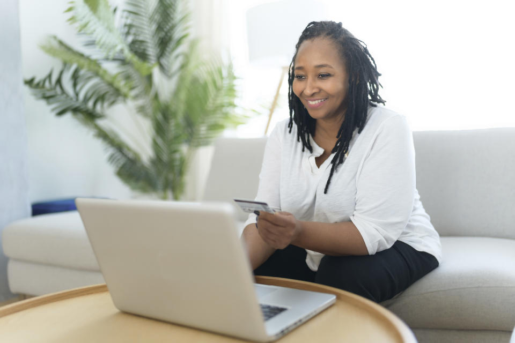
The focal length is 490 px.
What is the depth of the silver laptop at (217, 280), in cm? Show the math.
Endpoints: (89, 240), (335, 296)
Real span ≈ 37.5 cm
Span in pixels = sqrt((335 - 89)^2 + (296 - 240)^2) = 252 px
Distance = focal length * real span / span in pixels = 490 * 37.5 / 252 = 72.9 cm
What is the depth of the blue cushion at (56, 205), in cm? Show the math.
Endpoints: (31, 209), (75, 203)
Real span ≈ 24.5 cm
Span in pixels = sqrt((75 - 31)^2 + (209 - 203)^2) = 44 px
Distance = focal length * real span / span in pixels = 490 * 24.5 / 44 = 272.8 cm
